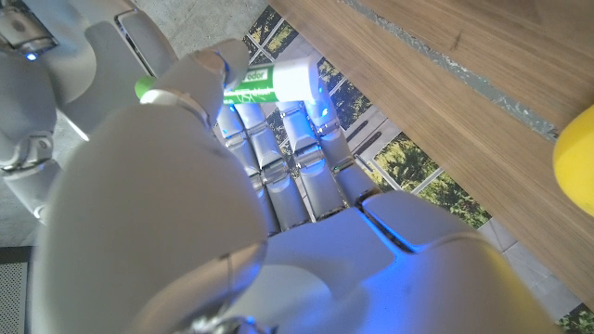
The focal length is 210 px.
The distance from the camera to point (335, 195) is 12.0 cm.
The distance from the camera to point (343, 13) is 36.4 cm.
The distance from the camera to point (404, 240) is 6.3 cm.
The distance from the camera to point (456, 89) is 25.4 cm.
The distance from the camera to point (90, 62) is 14.4 cm.
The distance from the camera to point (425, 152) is 46.4 cm.
